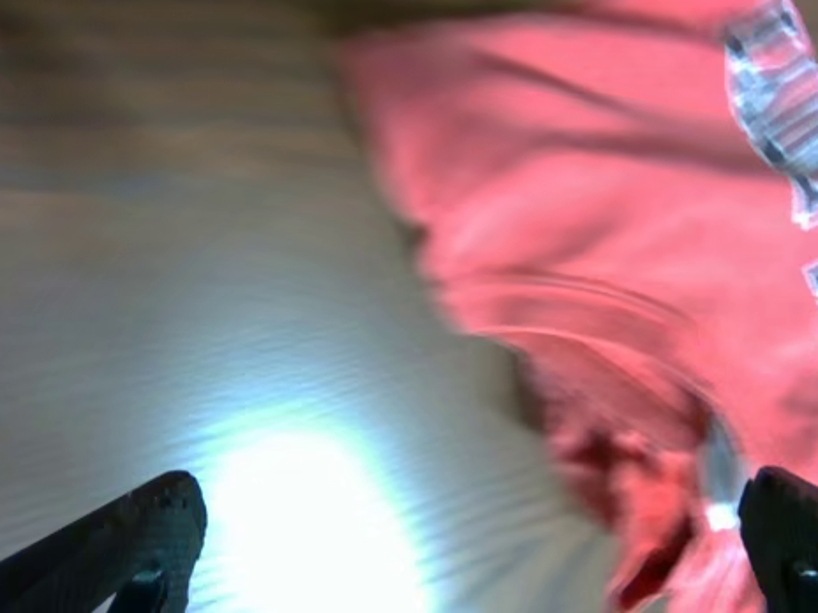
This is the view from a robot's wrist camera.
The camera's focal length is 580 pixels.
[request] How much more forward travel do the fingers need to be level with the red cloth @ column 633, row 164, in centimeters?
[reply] 11.6 cm
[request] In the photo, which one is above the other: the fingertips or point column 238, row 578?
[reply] the fingertips
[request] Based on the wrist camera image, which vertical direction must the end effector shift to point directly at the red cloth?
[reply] up
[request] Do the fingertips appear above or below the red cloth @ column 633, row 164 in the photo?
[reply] below
